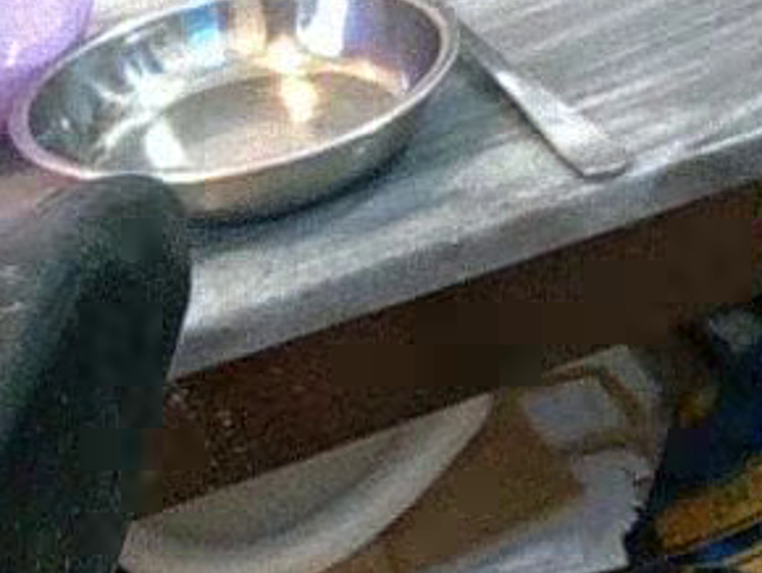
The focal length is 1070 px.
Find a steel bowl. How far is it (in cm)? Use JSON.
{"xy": [261, 98], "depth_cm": 36.9}
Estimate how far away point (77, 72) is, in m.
0.357
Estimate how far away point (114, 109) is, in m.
0.359
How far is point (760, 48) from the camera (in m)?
0.366
